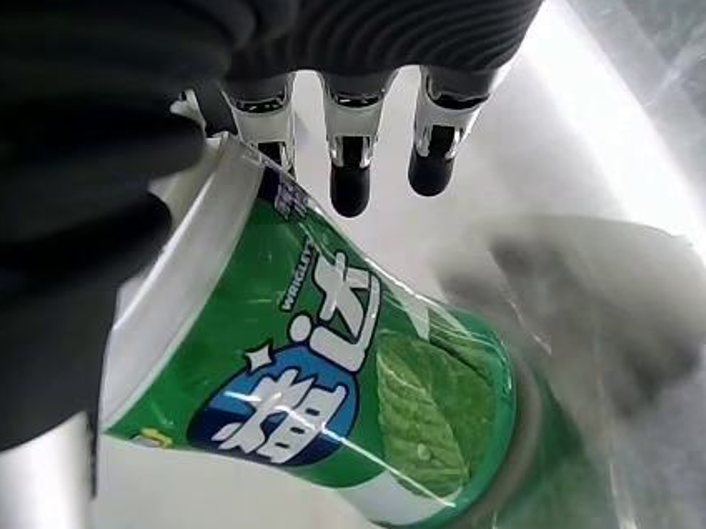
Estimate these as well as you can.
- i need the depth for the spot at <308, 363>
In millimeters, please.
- 109mm
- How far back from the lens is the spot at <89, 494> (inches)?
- 2.9in
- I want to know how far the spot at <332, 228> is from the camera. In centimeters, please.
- 12.2cm
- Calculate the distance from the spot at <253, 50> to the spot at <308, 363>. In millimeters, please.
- 61mm
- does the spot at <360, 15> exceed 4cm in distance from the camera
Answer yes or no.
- Yes
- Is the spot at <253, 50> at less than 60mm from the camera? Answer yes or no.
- No
